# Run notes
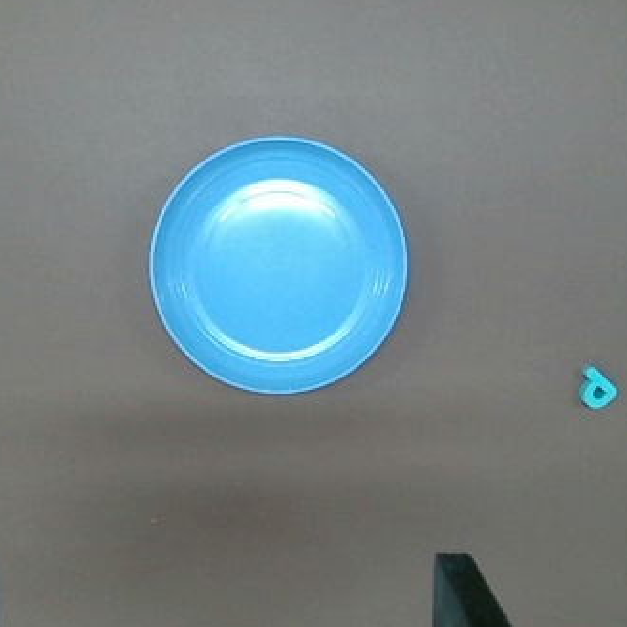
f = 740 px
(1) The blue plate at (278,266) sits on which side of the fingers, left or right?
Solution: Right
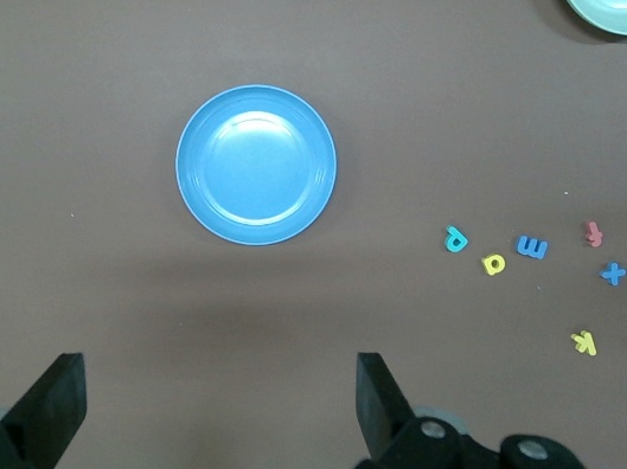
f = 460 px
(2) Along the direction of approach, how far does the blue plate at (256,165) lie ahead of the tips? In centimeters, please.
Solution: Approximately 42.4 centimetres
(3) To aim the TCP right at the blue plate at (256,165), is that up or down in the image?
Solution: Up
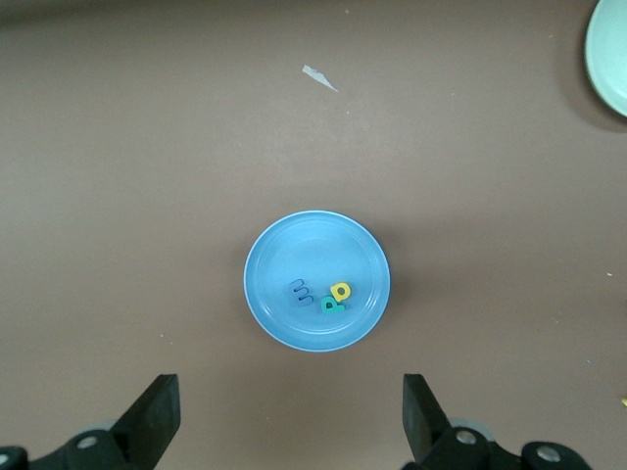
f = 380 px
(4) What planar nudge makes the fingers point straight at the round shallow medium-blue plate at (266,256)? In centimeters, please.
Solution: 5.8 centimetres to the left and 0.6 centimetres up
